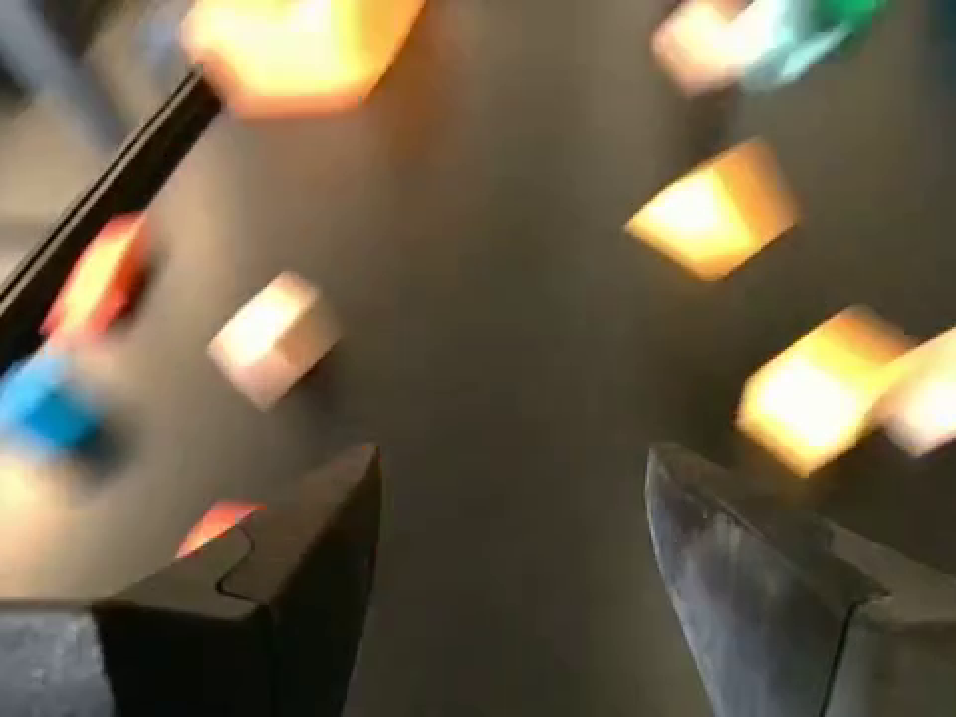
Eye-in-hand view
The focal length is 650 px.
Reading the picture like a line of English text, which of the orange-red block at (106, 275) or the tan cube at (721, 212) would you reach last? the tan cube
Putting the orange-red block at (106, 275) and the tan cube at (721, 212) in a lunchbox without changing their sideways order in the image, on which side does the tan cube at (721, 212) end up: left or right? right
